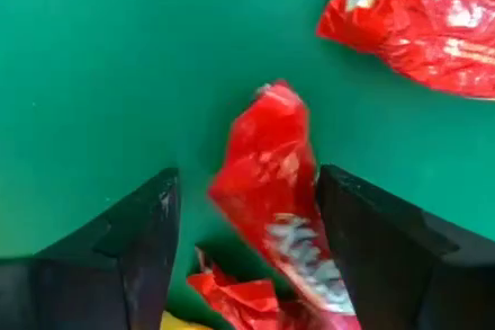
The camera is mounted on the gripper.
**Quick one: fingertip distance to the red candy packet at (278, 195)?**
1.4 cm

